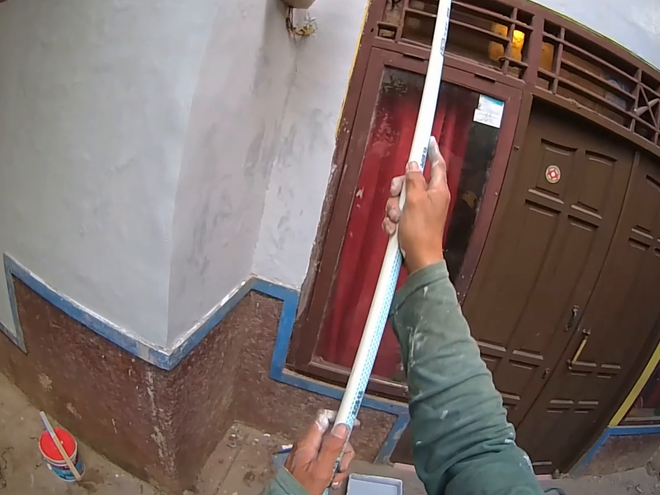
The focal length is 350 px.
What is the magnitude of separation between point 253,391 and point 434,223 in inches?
58.67

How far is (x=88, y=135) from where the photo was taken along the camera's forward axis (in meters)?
0.715

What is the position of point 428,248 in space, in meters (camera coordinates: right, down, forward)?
(0.109, 0.001, 0.379)

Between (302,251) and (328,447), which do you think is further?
(302,251)

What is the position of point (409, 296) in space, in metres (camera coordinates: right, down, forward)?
(0.092, 0.057, 0.398)

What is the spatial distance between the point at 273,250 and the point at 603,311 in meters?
1.522

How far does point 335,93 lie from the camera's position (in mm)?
1196

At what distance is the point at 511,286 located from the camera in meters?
1.290

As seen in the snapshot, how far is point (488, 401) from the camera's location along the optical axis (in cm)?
33.1

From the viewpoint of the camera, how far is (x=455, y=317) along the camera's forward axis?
364 millimetres

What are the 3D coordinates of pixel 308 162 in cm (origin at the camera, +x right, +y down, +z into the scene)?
(-7.9, -31.2, 126.2)

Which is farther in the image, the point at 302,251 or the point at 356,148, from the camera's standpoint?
the point at 302,251

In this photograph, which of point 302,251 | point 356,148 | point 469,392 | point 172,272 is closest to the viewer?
point 469,392

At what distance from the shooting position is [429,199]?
0.386 m

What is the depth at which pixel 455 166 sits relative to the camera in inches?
50.02

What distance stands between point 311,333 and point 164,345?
2.343 feet

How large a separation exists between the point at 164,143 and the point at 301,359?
1103 millimetres

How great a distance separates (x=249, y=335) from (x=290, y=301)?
0.257 metres

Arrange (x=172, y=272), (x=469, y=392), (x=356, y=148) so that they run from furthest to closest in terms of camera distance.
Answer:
(x=356, y=148) > (x=172, y=272) > (x=469, y=392)

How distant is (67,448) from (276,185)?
140.8cm

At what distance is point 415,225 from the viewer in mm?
380

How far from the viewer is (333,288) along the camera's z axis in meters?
1.392
